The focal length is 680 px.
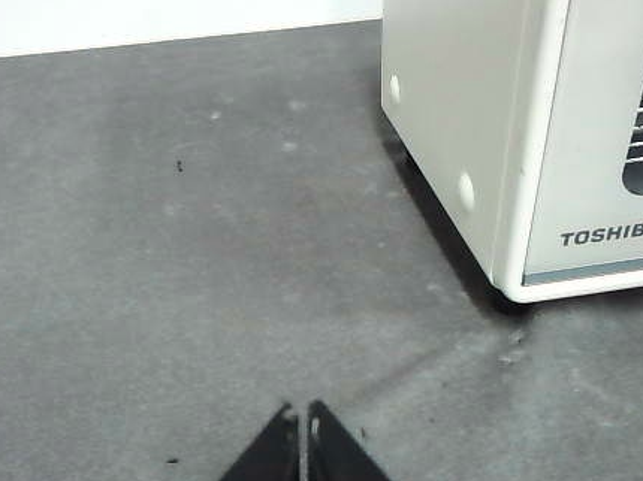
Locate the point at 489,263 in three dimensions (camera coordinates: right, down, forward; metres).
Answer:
(0.070, 0.010, 0.286)

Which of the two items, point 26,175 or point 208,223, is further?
point 26,175

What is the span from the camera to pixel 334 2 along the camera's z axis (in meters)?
0.694

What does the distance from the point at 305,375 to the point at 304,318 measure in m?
0.038

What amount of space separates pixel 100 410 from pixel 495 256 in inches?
6.83

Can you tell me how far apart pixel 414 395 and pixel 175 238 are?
172 millimetres

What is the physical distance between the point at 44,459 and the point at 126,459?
1.26 inches

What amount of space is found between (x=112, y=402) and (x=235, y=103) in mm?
317

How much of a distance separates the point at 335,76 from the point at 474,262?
0.281m

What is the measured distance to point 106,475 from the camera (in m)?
0.247

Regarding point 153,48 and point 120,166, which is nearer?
point 120,166

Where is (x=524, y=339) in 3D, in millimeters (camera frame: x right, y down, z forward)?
(89, 44, 299)

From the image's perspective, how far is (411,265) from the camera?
34.9 cm

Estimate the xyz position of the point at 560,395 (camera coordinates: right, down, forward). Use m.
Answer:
(0.095, 0.062, 0.272)

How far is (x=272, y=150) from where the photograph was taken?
468mm

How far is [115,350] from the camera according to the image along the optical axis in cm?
30.4

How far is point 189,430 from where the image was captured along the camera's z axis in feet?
0.862

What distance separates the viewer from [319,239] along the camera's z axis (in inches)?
14.71

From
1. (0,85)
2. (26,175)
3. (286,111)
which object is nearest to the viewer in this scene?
(26,175)

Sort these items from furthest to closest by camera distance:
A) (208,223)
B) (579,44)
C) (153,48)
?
(153,48) → (208,223) → (579,44)

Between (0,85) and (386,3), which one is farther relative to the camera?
(0,85)

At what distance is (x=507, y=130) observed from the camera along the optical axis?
250 mm

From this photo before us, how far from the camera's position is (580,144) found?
0.245m
